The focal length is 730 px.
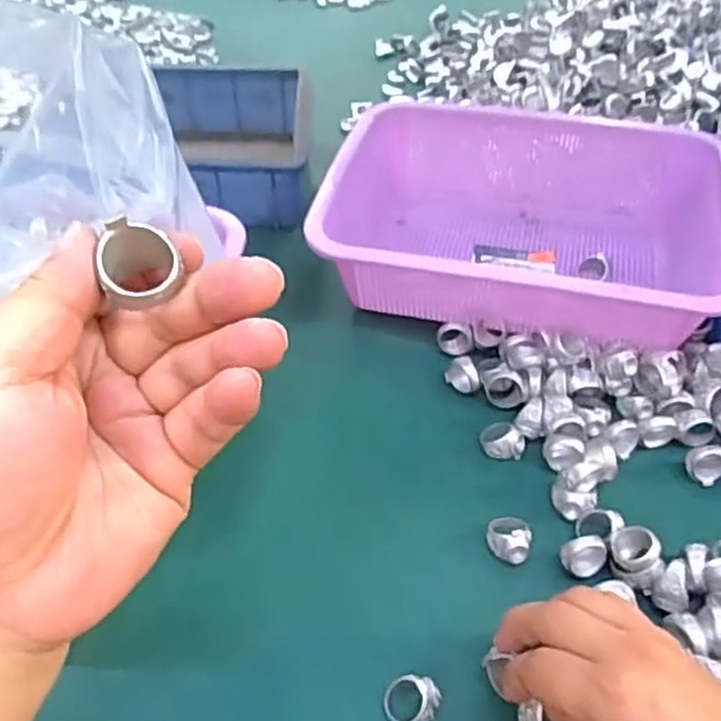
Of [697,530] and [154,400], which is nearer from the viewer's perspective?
[154,400]

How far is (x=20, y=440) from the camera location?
6.69 inches

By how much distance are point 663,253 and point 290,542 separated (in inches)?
15.21

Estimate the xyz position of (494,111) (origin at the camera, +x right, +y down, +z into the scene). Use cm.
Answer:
(12.6, -23.4, 68.3)

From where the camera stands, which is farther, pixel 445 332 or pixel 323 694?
pixel 445 332

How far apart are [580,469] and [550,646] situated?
138mm

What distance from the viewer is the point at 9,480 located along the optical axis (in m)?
0.168

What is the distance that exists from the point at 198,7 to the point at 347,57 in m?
0.231

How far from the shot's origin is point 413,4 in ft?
3.093

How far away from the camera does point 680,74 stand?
2.298ft

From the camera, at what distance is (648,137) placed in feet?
2.052

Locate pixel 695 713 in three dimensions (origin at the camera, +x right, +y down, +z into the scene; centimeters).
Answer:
(13.2, 13.9, 28.5)

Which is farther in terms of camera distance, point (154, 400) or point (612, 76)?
point (612, 76)

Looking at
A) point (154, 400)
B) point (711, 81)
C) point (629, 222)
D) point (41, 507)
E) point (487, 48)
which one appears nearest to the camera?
point (41, 507)

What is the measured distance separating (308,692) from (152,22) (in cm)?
80.8

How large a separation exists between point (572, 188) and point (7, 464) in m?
0.578

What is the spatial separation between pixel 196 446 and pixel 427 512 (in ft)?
0.838

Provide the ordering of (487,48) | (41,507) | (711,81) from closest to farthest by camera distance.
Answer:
1. (41,507)
2. (711,81)
3. (487,48)

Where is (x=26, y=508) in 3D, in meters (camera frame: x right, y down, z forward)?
(-0.079, 0.035, 0.171)

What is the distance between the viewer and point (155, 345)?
20.9cm

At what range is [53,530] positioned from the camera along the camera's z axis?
180 millimetres

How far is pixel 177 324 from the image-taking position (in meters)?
0.204

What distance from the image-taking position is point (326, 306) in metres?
0.567
